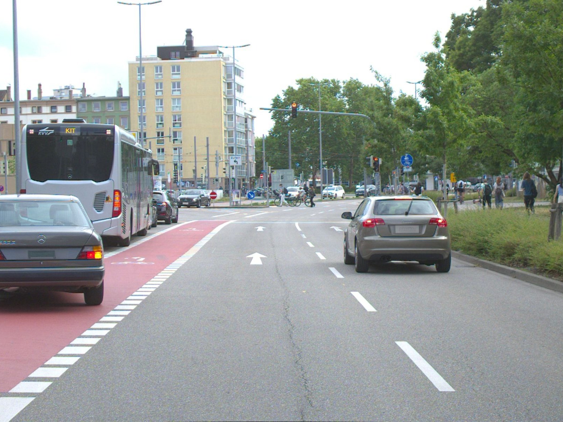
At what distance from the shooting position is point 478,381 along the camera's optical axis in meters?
9.59

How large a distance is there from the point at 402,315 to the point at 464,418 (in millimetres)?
6613

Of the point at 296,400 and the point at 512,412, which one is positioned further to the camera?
the point at 296,400

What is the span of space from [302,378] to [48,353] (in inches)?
106

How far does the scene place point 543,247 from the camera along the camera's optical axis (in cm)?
2236

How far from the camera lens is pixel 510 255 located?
23.5 meters

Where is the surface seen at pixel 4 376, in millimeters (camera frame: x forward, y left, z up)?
(9679, 2230, -1323)

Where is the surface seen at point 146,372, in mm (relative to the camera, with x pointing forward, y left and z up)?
(9906, 1114, -1325)

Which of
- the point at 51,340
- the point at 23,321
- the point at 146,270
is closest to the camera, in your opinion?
the point at 51,340

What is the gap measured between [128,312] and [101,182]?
1516 centimetres

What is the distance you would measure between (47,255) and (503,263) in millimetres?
11453

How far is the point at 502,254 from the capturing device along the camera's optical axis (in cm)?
2441

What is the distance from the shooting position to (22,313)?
1451cm

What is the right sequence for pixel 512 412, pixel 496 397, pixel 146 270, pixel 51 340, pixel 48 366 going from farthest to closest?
pixel 146 270 → pixel 51 340 → pixel 48 366 → pixel 496 397 → pixel 512 412

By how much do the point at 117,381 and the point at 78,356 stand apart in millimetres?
1443

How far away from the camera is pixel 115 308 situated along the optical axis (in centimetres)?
1529

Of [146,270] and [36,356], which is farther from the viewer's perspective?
[146,270]

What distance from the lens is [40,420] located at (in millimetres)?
7909

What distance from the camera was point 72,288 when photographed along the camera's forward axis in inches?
572

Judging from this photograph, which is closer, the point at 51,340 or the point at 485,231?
the point at 51,340

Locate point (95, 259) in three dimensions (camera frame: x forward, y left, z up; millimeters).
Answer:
(14181, 2194, -572)

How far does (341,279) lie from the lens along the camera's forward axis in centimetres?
2055

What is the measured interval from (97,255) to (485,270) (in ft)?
35.1
